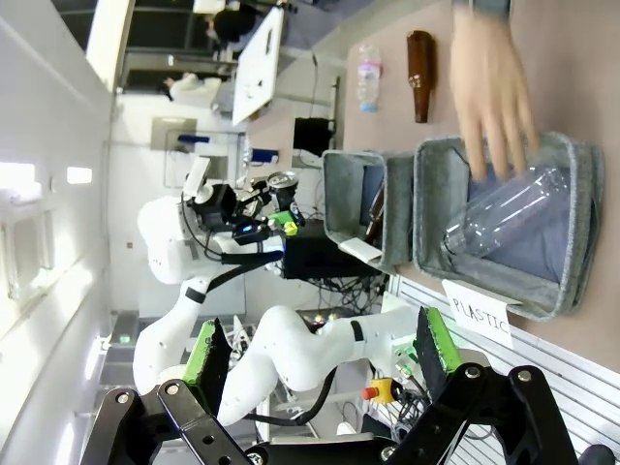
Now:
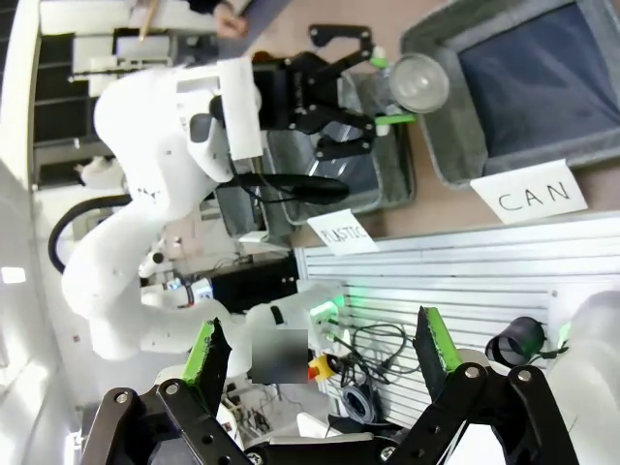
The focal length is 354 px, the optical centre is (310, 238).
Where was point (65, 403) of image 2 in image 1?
[102, 307]
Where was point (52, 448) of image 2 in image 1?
[77, 352]
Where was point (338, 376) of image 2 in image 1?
[398, 404]
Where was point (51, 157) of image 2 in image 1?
[143, 64]
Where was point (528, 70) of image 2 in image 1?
out of view
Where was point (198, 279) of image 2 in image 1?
[273, 235]
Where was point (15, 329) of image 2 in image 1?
[68, 229]
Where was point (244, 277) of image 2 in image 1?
[320, 248]
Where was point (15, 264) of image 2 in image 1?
[84, 165]
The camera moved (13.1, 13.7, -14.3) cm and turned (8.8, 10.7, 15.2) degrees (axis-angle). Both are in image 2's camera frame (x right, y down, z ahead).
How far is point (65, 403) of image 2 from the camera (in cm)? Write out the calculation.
In image 1: (102, 307)
Lens distortion: too large to triangulate
Estimated depth ~ 354.8 cm
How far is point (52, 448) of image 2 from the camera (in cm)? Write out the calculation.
In image 1: (77, 352)
Lens distortion: too large to triangulate
Estimated depth ~ 238.9 cm
